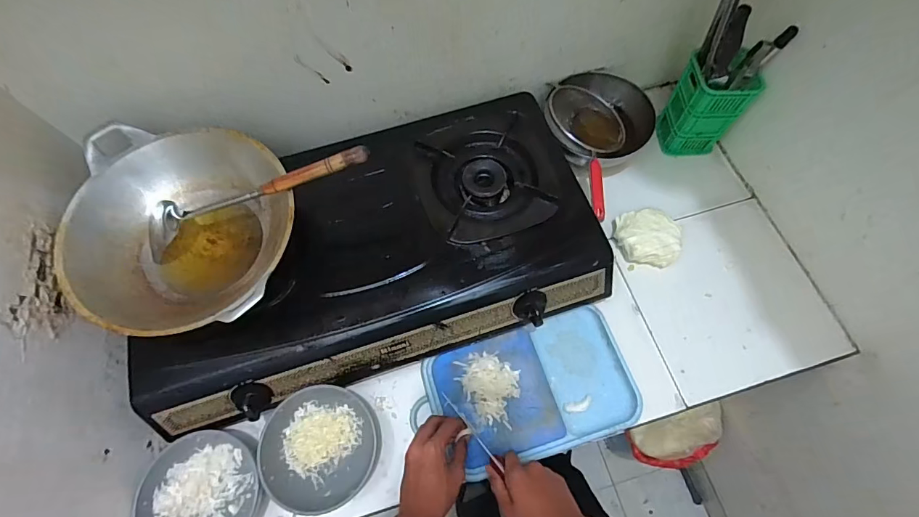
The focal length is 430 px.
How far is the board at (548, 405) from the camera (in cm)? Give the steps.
Endpoints: (431, 412), (619, 349)
True span ≈ 30.3 cm
Apparent span = sqrt((619 - 431)^2 + (412 - 349)^2) = 198 px
Depth = focal length * true span / apparent span = 430 * 30.3 / 198 = 65.8 cm
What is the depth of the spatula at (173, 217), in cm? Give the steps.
Endpoints: (149, 252), (364, 145)
True span ≈ 32.3 cm
Apparent span = sqrt((364 - 149)^2 + (252 - 145)^2) = 240 px
Depth = focal length * true span / apparent span = 430 * 32.3 / 240 = 57.9 cm
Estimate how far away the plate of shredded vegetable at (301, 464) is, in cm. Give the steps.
Endpoints: (318, 385), (318, 515)
True span ≈ 18.8 cm
Apparent span = 515 - 385 = 130 px
Depth = focal length * true span / apparent span = 430 * 18.8 / 130 = 62.2 cm
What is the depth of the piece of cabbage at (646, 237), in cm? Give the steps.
Endpoints: (612, 237), (681, 237)
True span ≈ 12.2 cm
Apparent span = 681 - 612 = 69 px
Depth = focal length * true span / apparent span = 430 * 12.2 / 69 = 76.0 cm
